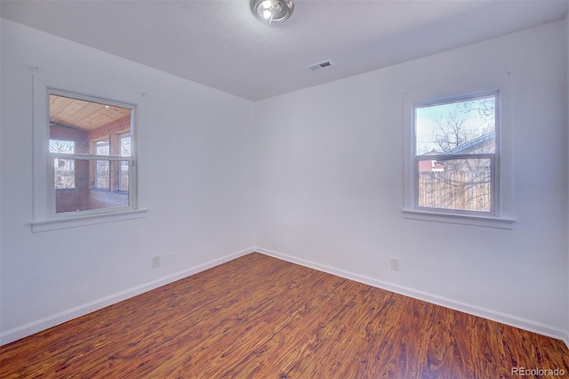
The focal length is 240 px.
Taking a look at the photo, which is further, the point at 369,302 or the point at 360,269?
the point at 360,269

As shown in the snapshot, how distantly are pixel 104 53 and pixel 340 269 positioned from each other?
362 cm

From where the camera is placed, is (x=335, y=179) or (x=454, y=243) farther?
(x=335, y=179)

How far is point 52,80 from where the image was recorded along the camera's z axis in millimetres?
2148

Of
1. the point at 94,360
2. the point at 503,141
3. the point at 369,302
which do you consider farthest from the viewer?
the point at 369,302

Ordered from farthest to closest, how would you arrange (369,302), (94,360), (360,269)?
(360,269)
(369,302)
(94,360)

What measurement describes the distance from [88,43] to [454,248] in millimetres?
4075

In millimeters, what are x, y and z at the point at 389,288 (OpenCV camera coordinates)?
(1230, 1158, 2828)

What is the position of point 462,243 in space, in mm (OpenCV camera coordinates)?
(1764, 532, 2396)

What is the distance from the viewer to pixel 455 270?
8.00 feet

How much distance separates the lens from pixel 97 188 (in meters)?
2.51

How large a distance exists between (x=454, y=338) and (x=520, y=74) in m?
2.33

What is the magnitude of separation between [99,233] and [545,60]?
437 centimetres

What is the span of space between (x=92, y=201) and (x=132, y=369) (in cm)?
165

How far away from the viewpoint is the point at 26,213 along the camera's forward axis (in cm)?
205

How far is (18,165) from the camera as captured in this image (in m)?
2.00

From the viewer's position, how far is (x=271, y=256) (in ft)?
13.0

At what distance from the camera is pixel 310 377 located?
164 centimetres

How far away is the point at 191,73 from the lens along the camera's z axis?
9.69 feet

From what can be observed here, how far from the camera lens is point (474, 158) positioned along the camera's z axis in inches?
92.7

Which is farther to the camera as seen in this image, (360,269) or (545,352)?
(360,269)

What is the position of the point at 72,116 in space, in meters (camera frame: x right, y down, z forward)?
(-2.04, -0.70, 2.33)

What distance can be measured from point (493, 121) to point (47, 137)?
407 cm
